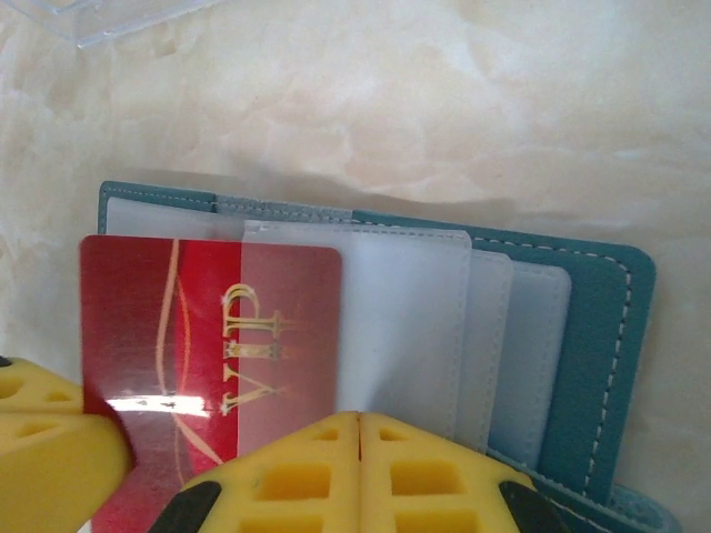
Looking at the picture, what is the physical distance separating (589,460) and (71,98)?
0.21 metres

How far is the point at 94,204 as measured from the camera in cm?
16.5

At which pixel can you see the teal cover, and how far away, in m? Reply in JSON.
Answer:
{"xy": [606, 333], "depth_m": 0.075}

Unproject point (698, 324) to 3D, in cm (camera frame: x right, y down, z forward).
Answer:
(5.6, 0.9, 7.0)

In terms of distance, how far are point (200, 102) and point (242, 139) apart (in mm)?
23

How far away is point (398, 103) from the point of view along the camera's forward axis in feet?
0.32

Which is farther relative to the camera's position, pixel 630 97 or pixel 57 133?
pixel 57 133

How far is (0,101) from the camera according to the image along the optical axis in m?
0.21

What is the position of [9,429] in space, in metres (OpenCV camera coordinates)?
(-0.068, 0.031, 0.085)

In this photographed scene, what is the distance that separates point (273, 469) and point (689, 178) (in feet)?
0.27

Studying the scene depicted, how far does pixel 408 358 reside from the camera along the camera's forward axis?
0.289 ft

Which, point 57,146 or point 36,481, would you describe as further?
point 57,146

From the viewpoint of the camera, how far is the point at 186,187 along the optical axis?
0.448ft

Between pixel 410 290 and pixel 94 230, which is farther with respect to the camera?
pixel 94 230

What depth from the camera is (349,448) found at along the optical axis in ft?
0.24

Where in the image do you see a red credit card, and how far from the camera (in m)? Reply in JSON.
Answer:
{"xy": [167, 333], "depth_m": 0.093}

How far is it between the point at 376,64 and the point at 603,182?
0.06 meters

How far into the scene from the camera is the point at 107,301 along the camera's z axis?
0.302ft

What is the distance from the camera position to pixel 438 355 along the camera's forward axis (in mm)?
86
